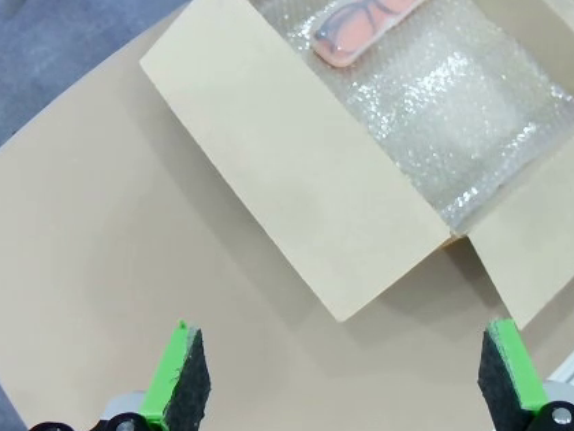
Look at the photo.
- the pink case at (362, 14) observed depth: 511 millimetres
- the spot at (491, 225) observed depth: 388 millimetres
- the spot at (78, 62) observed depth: 1578 millimetres
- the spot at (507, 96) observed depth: 510 millimetres
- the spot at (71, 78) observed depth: 1567 millimetres
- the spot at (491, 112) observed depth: 507 millimetres
